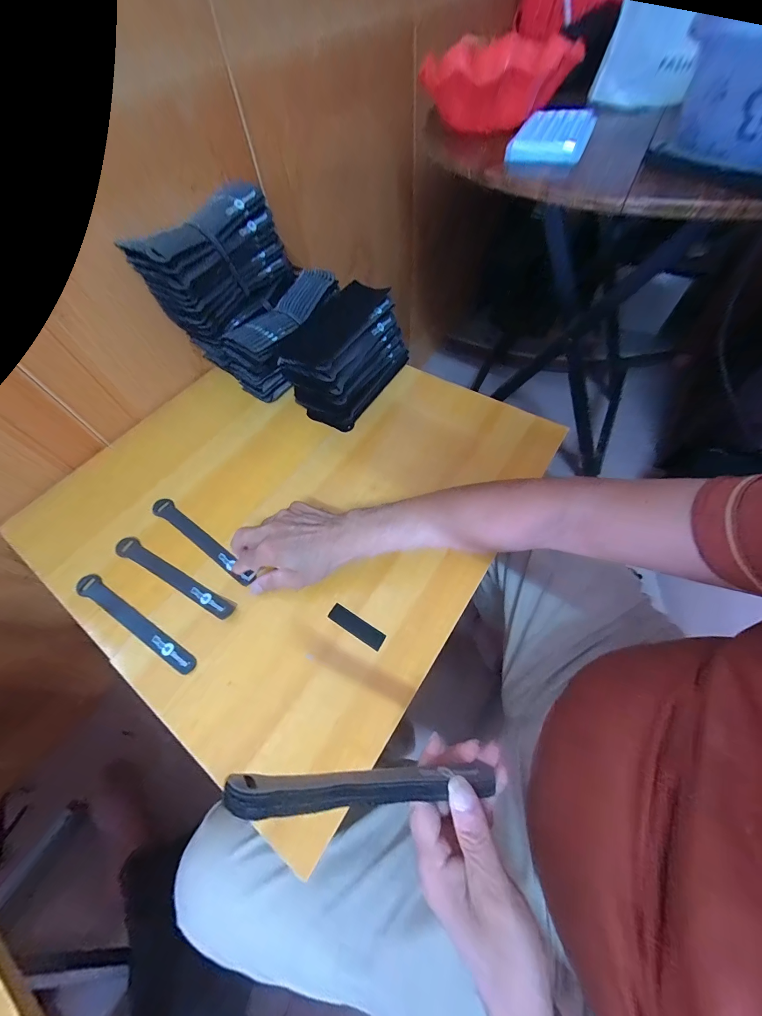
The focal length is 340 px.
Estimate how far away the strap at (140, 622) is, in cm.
40.2
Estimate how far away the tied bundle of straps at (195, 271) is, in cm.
49.4
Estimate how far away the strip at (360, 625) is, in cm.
38.3
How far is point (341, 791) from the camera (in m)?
0.22
